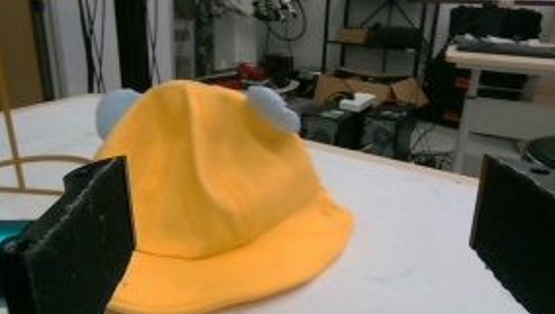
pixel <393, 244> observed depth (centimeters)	32.9
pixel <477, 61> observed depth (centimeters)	131.5
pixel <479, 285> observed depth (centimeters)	28.8
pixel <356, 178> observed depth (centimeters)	44.3
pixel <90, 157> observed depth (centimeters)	46.5
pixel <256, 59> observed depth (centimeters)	350.9
